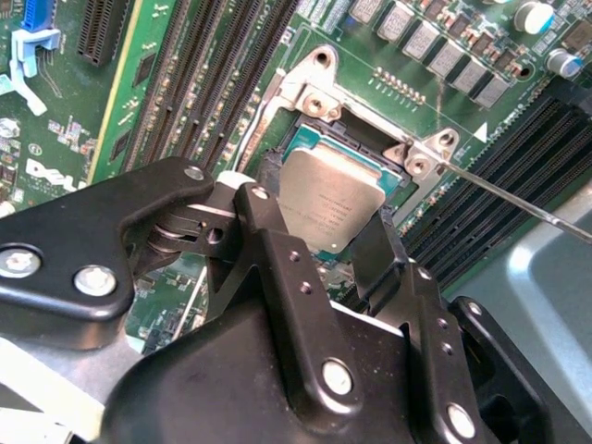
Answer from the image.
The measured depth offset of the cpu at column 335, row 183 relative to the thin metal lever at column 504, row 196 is 3.1 centimetres.
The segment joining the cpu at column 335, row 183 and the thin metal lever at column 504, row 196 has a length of 5.8 centimetres.
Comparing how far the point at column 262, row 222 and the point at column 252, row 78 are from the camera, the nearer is the point at column 262, row 222.
